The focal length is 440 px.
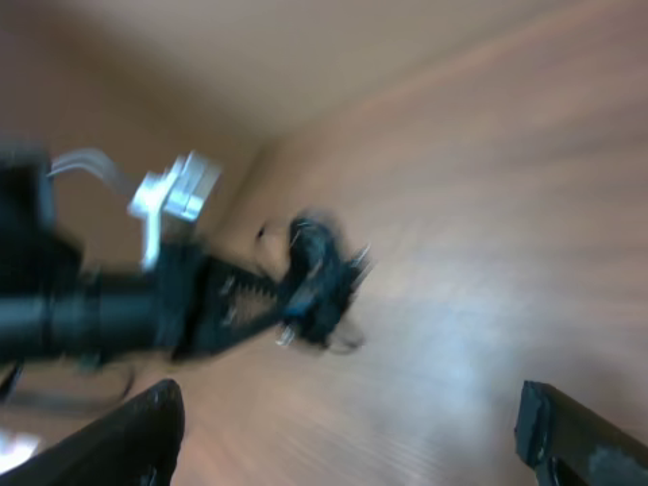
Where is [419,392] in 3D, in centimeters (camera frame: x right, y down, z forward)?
(8.3, 13.0, 37.6)

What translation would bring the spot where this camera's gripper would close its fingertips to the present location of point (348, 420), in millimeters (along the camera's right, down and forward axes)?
(18, 138, 329)

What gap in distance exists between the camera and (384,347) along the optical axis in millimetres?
433

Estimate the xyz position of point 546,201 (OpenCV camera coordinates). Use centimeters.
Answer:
(19.4, -3.6, 36.8)

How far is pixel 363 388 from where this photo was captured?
428mm

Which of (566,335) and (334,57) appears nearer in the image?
(566,335)

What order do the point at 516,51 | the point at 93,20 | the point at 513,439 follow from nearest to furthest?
1. the point at 513,439
2. the point at 516,51
3. the point at 93,20

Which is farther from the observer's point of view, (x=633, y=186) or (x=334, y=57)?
(x=334, y=57)

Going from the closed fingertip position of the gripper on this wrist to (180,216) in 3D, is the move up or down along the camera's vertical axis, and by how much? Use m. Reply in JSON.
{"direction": "up", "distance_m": 0.052}

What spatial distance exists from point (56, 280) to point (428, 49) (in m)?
0.585

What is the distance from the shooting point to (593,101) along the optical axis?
14.92 inches

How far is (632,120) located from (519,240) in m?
0.133

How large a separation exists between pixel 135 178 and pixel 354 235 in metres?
0.592

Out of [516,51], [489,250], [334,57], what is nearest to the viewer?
[489,250]

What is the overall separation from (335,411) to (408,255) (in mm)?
178

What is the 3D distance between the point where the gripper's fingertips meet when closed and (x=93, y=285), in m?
0.215

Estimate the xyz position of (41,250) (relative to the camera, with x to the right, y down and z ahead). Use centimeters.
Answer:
(-15.4, 0.4, 24.9)

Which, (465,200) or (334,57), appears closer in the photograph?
(465,200)

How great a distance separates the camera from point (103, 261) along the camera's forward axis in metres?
0.911

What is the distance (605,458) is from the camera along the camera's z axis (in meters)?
0.063

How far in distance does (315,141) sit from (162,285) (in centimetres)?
61.0

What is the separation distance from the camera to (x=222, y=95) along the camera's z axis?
954 mm

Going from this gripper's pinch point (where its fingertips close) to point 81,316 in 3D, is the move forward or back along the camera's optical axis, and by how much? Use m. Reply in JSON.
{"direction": "forward", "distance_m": 0.154}

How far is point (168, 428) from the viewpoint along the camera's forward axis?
9.0 cm

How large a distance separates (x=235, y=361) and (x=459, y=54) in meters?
0.540

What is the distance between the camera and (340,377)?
462 mm

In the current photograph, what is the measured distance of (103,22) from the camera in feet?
2.903
